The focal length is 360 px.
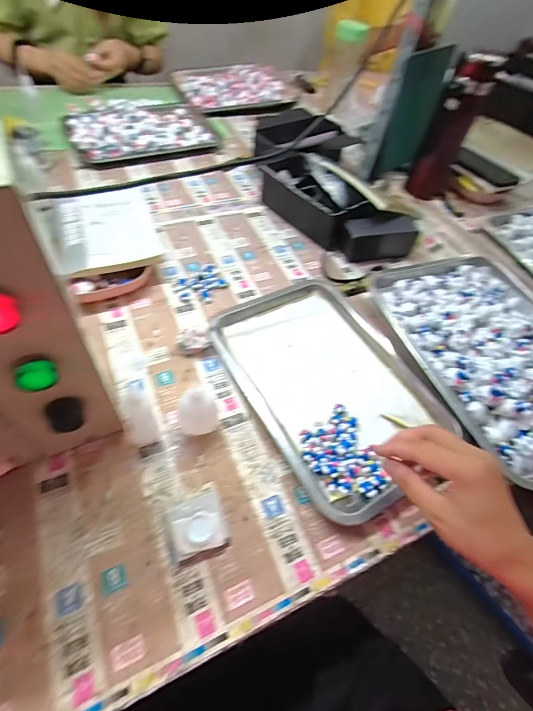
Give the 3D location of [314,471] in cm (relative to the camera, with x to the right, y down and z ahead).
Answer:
(5.0, 12.3, 38.2)

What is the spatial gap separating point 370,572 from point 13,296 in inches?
40.94

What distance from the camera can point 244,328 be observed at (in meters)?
0.50

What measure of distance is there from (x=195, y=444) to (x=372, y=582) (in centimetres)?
81.6

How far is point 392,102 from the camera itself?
65.9 cm

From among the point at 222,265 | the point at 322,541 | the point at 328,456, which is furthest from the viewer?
the point at 222,265

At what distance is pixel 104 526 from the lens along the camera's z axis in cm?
34.2

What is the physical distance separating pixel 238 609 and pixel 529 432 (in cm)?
35.6

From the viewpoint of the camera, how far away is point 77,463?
374mm

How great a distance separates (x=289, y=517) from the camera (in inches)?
14.32

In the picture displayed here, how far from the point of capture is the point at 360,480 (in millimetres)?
385

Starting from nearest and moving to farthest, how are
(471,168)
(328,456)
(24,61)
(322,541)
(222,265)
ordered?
(322,541), (328,456), (222,265), (471,168), (24,61)

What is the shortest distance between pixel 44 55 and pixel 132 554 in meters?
1.15

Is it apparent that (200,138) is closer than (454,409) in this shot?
No

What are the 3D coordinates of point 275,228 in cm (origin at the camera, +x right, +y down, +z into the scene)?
(1.7, -23.2, 66.0)

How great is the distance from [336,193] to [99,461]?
56.6cm

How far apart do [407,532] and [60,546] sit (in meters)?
0.33

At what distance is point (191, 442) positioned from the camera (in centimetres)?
40.0

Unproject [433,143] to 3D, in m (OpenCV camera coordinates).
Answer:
(0.309, -0.393, 0.671)

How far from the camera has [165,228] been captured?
0.62 metres

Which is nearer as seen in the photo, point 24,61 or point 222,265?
point 222,265

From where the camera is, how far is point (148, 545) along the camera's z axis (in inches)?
13.24

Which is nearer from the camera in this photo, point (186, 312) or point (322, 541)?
point (322, 541)
